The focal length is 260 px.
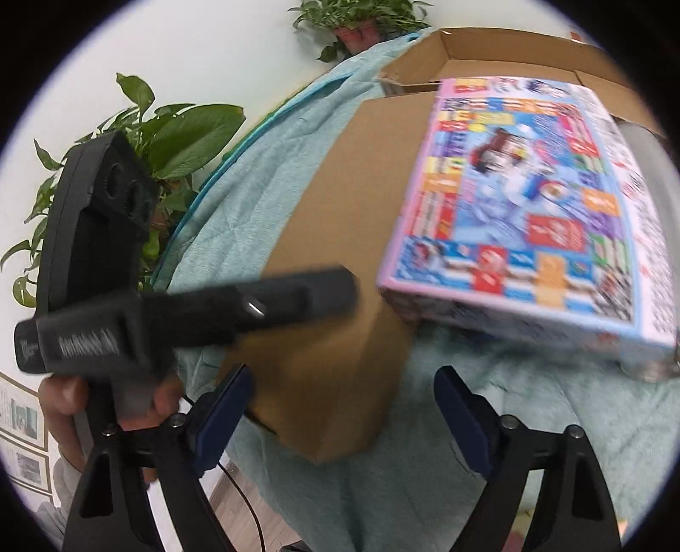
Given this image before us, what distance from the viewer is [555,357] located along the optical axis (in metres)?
0.112

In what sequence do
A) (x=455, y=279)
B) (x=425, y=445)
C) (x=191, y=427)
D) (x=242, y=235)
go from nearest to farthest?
(x=191, y=427) < (x=455, y=279) < (x=425, y=445) < (x=242, y=235)

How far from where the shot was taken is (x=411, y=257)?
0.352ft

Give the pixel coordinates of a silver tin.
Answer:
(650, 170)

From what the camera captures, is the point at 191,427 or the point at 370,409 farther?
the point at 370,409

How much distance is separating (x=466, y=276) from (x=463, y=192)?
42 mm

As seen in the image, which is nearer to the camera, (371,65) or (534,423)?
(534,423)

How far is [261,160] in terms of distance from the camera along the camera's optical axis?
359 mm

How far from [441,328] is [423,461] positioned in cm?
8.3

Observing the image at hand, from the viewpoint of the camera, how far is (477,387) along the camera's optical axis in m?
0.128

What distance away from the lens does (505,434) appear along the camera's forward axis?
61 mm

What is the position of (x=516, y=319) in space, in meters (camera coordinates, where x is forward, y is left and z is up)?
(0.081, -0.065, -0.011)

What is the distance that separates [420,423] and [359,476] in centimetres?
5.4

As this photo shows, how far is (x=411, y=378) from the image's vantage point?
5.94 inches

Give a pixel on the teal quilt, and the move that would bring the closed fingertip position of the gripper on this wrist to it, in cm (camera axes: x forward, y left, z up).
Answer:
(531,395), offset (-1.9, -10.8, -2.4)

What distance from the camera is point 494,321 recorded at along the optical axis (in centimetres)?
9.1

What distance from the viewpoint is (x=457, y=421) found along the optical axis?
0.082 metres

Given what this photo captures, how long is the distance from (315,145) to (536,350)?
1.194 feet

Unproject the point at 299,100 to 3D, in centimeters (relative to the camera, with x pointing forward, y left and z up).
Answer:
(41.5, 8.1, 37.5)
